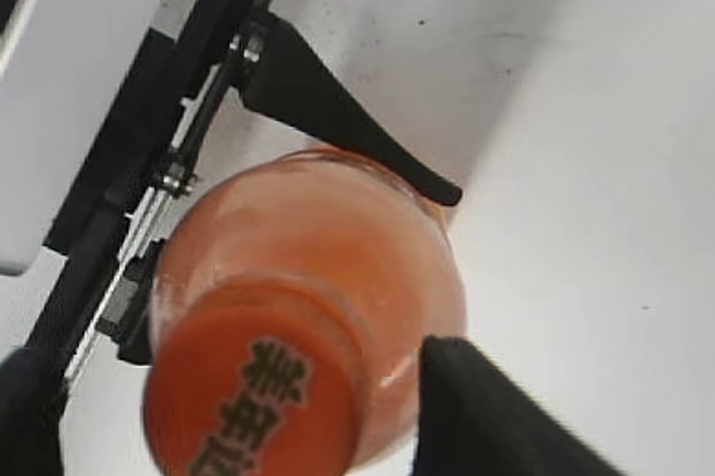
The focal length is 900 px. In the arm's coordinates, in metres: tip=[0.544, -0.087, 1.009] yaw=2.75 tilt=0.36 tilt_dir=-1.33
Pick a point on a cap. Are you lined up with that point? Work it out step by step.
Cap: at (254, 403)
Spot straight below the gripper: (239, 414)
Gap right in the picture ≈ 0.003 m
Gap up in the picture ≈ 0.005 m
Picture right, in the arm's axes = (cos(yaw), sin(yaw)) = (cos(2.75), sin(2.75)) = (-0.924, 0.382)
Picture up, in the arm's axes = (-sin(yaw), cos(yaw)) = (-0.382, -0.924)
Move = gap right × picture right + gap up × picture up = 0.003 × (-0.924, 0.382) + 0.005 × (-0.382, -0.924) = (-0.005, -0.003) m
New position = tip + move = (0.544, -0.087) + (-0.005, -0.003) = (0.539, -0.090) m
Length of the move = √((-0.005)² + (-0.003)²) = 0.006 m
Lined up (within 0.02 m)? 0.006 < 0.02, so yes
